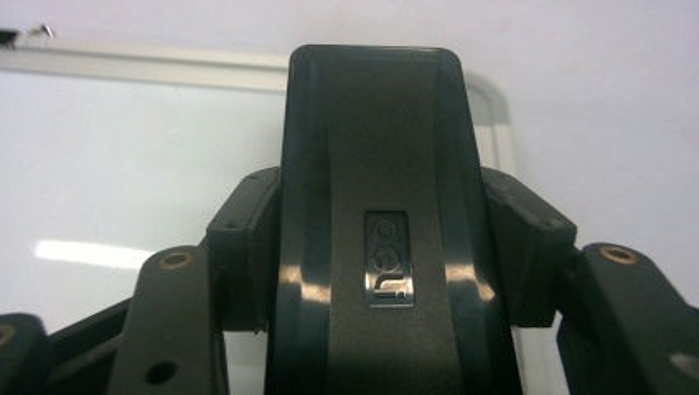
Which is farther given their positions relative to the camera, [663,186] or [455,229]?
[663,186]

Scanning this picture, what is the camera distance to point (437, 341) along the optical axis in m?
0.068

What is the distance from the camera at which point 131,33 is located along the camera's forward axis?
6.43 inches

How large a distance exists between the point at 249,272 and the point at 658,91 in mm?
199

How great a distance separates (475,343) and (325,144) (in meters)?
0.053

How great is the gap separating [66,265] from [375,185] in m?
0.105

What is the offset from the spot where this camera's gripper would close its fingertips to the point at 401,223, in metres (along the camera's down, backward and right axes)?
(-0.001, 0.035, 0.002)

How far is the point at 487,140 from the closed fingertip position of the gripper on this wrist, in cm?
5.6

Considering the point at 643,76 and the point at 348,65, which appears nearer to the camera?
the point at 348,65

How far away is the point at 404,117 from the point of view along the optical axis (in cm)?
8.7

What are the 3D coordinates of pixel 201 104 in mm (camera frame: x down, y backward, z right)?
(-36, -140, -58)

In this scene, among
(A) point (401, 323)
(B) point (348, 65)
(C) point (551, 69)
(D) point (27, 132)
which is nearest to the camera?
(A) point (401, 323)

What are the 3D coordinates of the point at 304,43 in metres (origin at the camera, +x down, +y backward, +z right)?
(-0.072, -0.166, -0.021)

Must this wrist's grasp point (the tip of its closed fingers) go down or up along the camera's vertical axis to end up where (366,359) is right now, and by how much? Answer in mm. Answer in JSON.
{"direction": "down", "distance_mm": 24}

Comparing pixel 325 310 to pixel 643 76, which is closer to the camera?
pixel 325 310

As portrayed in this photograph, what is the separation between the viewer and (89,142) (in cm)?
13.2

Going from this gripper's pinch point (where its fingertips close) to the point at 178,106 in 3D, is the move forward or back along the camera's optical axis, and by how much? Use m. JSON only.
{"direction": "forward", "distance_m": 0.027}

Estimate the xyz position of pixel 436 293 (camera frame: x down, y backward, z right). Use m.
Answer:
(0.019, -0.072, 0.017)

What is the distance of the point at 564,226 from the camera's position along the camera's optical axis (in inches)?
2.63

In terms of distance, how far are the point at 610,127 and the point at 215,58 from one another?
0.171 metres

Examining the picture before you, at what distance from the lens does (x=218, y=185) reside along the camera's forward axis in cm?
12.7

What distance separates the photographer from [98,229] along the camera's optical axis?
0.390 feet

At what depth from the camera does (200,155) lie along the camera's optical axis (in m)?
0.132

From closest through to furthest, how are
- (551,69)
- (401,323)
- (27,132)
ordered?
(401,323), (27,132), (551,69)

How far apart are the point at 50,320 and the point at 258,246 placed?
8.6cm

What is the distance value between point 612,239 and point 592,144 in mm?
42

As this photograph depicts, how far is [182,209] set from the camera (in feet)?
0.403
